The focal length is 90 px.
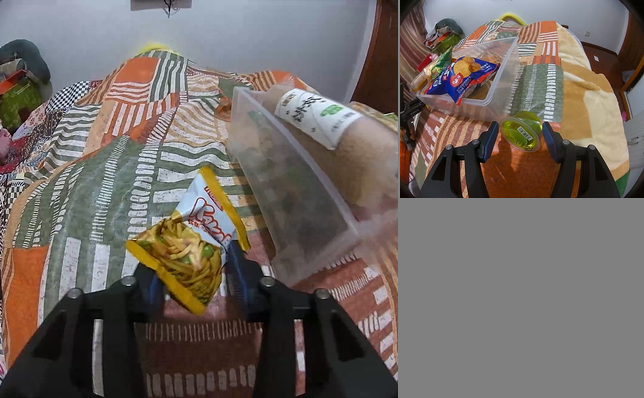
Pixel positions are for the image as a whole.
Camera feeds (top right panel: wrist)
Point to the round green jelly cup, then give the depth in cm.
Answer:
(522, 131), 10.3 cm

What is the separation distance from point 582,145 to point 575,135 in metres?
0.021

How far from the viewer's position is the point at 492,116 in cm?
11.4

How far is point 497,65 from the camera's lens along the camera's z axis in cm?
13.7

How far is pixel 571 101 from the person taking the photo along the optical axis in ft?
0.458

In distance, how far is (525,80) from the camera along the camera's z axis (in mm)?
182

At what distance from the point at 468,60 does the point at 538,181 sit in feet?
0.606

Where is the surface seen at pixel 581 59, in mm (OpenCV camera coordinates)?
(245, -169, 287)

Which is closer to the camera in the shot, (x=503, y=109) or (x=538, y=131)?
(x=538, y=131)

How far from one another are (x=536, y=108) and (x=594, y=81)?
15.5cm

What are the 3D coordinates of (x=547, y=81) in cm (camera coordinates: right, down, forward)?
(5.1, -3.7, 16.5)

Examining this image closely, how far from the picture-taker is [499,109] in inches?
4.75

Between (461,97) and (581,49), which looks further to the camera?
(581,49)

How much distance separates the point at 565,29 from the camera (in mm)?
349

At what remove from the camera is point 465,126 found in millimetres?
146

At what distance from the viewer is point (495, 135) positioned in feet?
0.327

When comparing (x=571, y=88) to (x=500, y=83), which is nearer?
(x=500, y=83)
